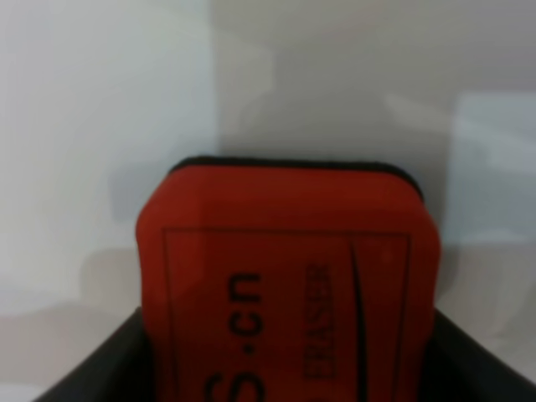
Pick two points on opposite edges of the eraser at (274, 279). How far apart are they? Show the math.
Actual size ≈ 5.4 cm
Endpoints: (141, 279), (435, 279)
Apparent size = 435 − 141 = 294 px
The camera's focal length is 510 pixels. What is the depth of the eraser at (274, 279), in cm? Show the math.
Depth = focal length × actual size ÷ apparent size = 510 × 5.4 ÷ 294 = 9.4 cm
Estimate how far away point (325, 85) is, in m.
0.099
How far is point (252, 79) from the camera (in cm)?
9.9
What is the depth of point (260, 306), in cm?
9.6
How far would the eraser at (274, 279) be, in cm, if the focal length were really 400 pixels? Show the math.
Depth = focal length × actual size ÷ apparent size = 400 × 5.4 ÷ 294 = 7.3 cm
